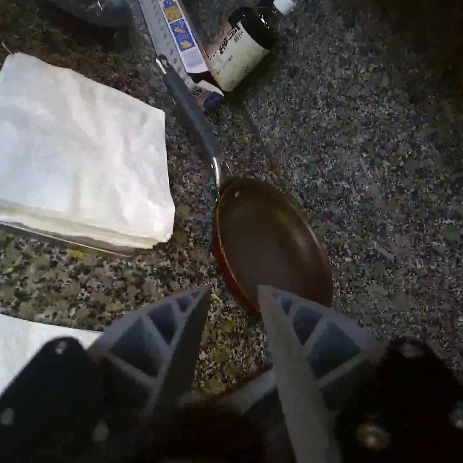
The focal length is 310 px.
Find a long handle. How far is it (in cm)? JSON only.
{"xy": [182, 96], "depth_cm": 38.0}
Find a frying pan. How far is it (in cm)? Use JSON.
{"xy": [265, 241], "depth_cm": 42.8}
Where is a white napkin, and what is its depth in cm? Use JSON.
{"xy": [65, 155], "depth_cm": 25.1}
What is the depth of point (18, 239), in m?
0.233
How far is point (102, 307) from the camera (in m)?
0.254
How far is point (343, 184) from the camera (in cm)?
49.4
